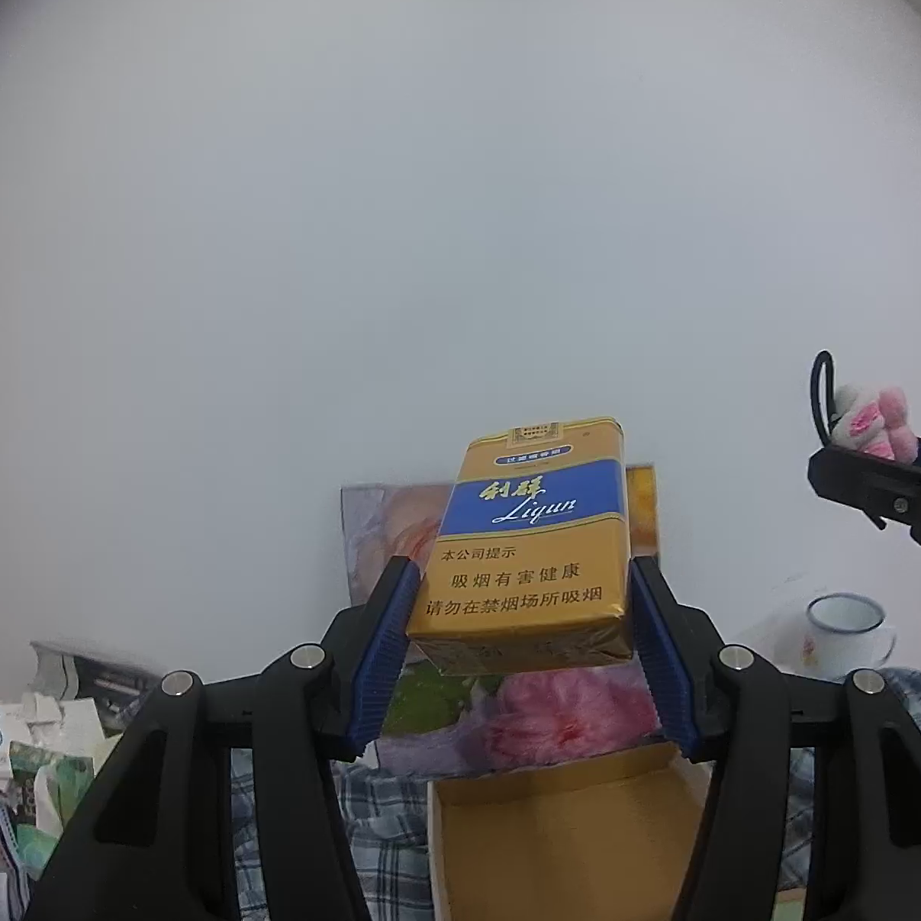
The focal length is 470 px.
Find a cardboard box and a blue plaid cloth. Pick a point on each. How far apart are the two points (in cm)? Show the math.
Cardboard box: at (523, 584), depth ≈ 10.5 cm
Blue plaid cloth: at (384, 809), depth ≈ 30.9 cm
Difference in the image plane ≈ 31.5 cm
Depth difference = 30.9 − 10.5 = 20.4 cm
Straight-line distance = √(difference in the image plane² + depth difference²) = √(31.5² + 20.4²) = 37.5 cm
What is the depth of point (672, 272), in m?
0.47
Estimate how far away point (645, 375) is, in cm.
46.9
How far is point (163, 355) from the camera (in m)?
0.37
